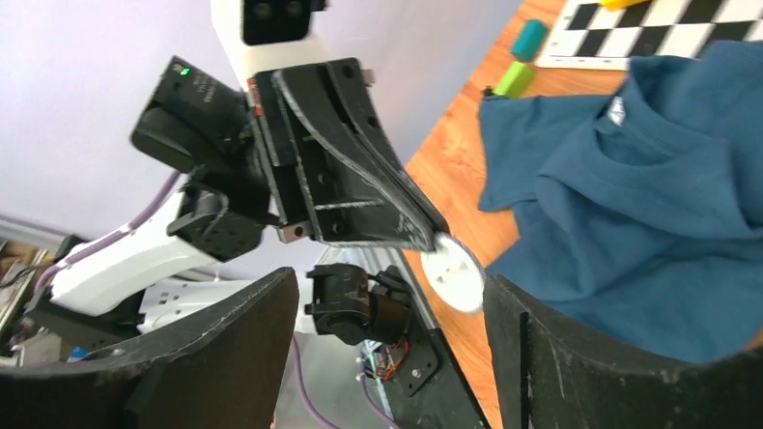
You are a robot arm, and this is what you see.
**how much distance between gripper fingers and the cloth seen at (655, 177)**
Roughly 0.262 m.

